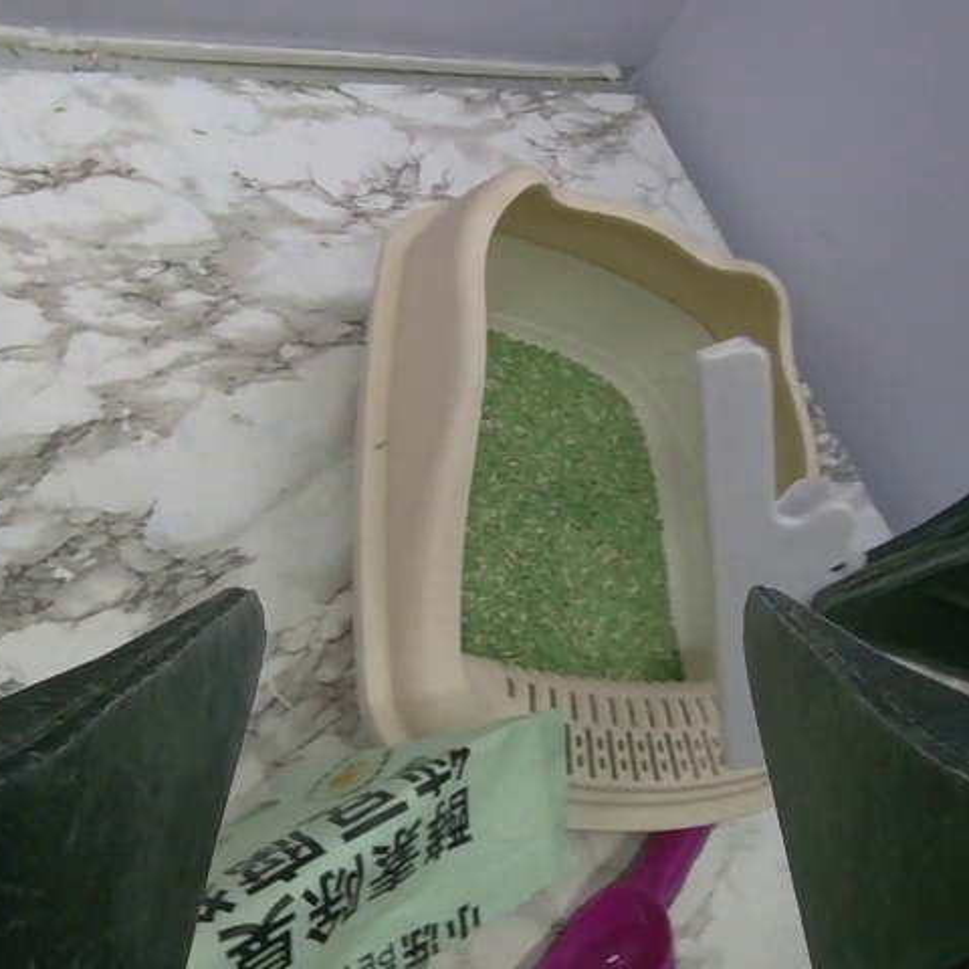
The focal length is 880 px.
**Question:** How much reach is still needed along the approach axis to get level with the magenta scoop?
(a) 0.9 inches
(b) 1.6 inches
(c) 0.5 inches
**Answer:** (b) 1.6 inches

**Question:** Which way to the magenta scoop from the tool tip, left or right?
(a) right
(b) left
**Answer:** (a) right

